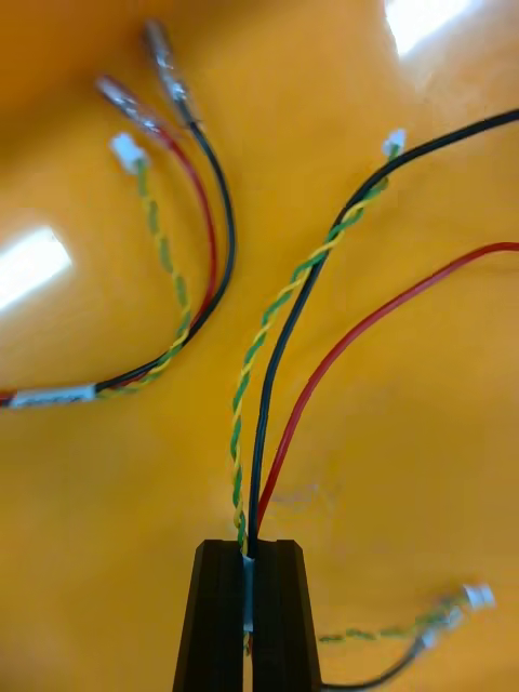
point (463, 117) distance from viewpoint ... 10cm
distance from camera to point (320, 28) ... 10cm
point (301, 426) camera distance ... 12cm
